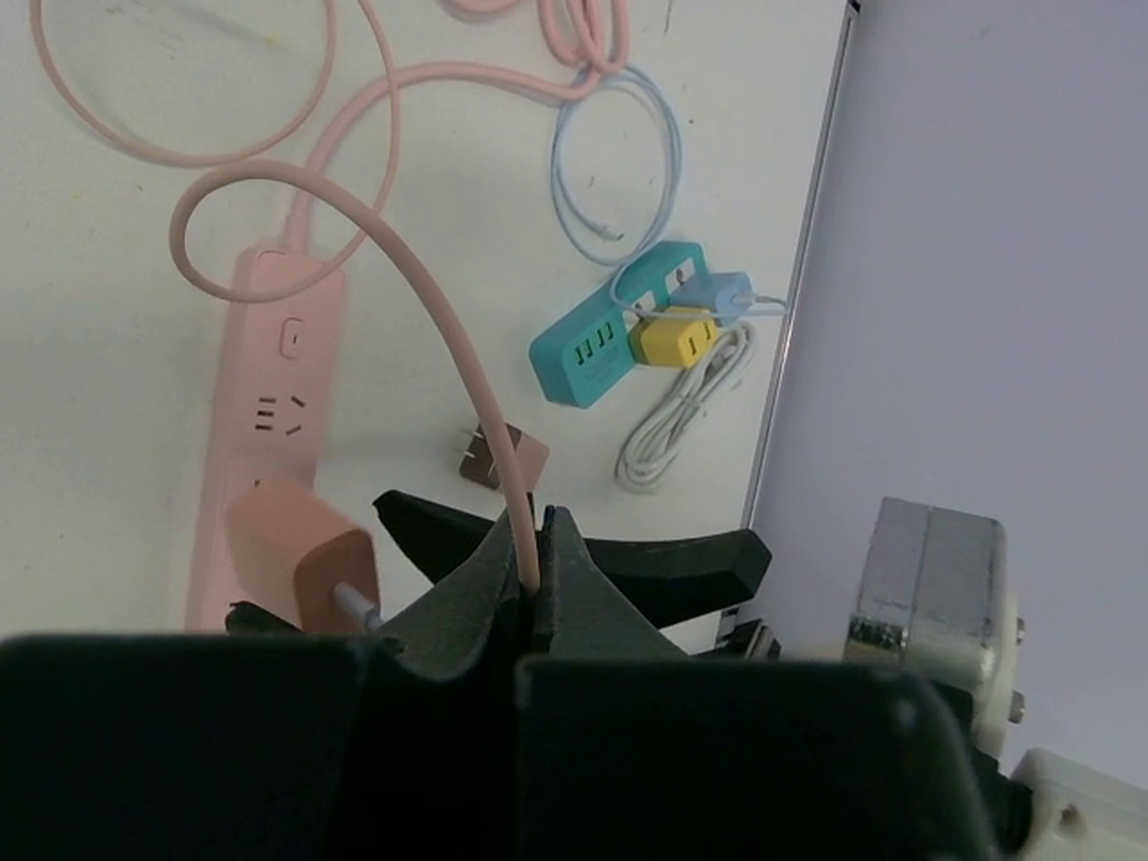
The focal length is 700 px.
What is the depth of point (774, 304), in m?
0.656
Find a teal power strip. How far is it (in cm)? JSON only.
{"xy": [583, 354], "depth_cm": 45.4}
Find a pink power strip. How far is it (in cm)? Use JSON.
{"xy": [280, 345], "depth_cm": 31.7}
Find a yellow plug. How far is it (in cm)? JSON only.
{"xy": [668, 341], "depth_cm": 45.4}
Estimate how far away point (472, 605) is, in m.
0.090
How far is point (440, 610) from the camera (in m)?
0.088
